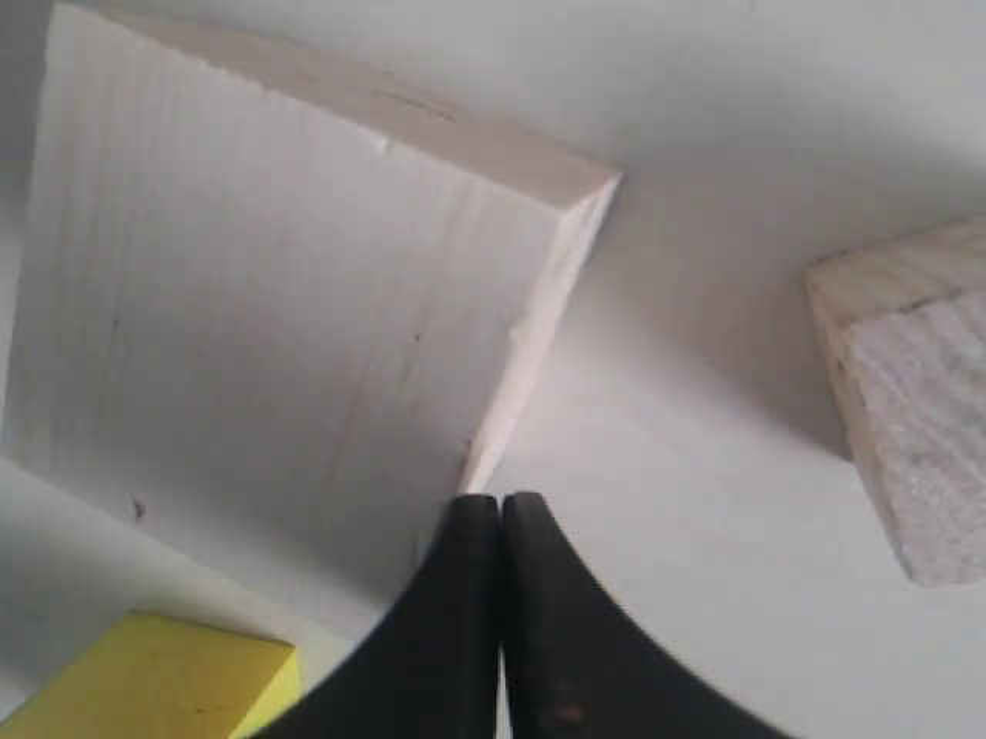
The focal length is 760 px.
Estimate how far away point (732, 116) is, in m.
0.164
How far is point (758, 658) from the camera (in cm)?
19.7
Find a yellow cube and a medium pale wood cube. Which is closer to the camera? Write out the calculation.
Yellow cube: pixel (156, 678), depth: about 22.6 cm
Medium pale wood cube: pixel (912, 417), depth: about 12.2 cm
Comparison: 12.2 < 22.6
Closer: medium pale wood cube
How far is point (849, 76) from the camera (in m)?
0.156
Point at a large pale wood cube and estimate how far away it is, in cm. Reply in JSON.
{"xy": [295, 294], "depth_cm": 11.3}
